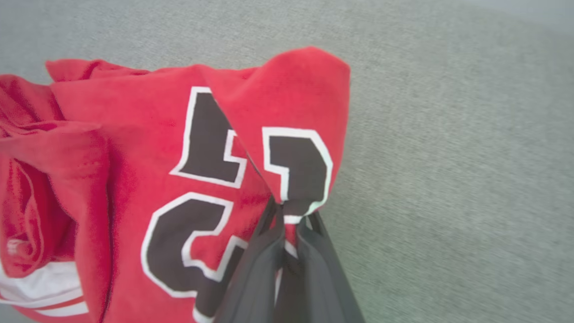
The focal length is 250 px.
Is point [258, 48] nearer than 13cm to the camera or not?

no

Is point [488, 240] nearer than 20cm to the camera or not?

yes

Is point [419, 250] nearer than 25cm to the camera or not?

yes

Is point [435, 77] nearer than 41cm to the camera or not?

yes

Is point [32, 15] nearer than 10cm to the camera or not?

no

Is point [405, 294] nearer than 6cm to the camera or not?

no

